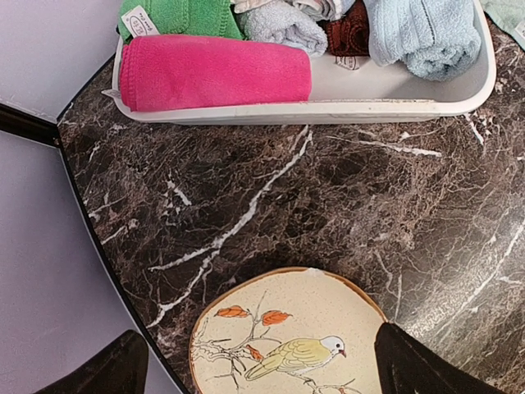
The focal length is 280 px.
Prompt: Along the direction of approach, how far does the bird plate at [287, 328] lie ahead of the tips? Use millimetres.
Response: 109 mm.

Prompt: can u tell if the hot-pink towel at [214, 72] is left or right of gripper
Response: Left.

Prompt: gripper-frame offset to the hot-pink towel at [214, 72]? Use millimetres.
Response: Left 34 mm, then up 93 mm, then forward 153 mm.

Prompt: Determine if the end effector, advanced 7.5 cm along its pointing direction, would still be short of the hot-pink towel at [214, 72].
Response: Yep.

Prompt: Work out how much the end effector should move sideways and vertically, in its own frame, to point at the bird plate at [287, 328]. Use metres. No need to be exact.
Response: Right 0.03 m, then down 0.12 m.

